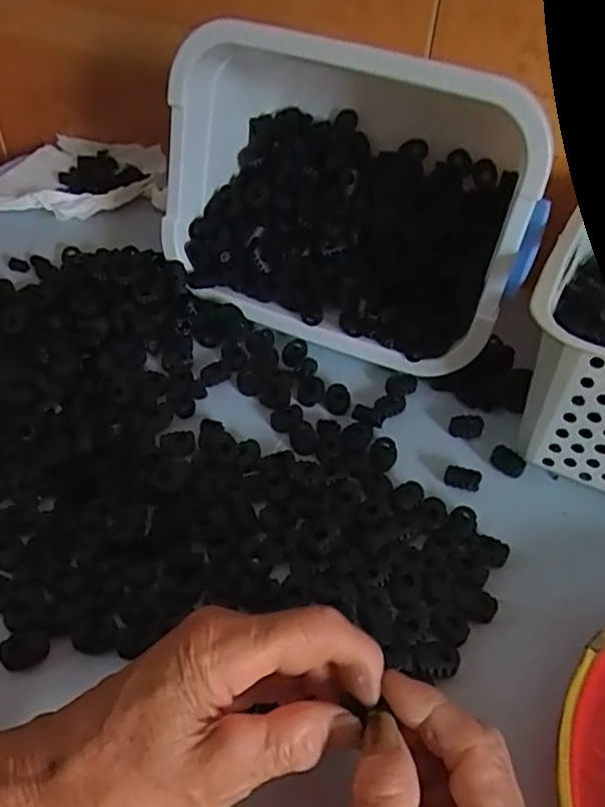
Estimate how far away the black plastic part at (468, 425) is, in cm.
42.0
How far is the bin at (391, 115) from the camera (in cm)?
44.5
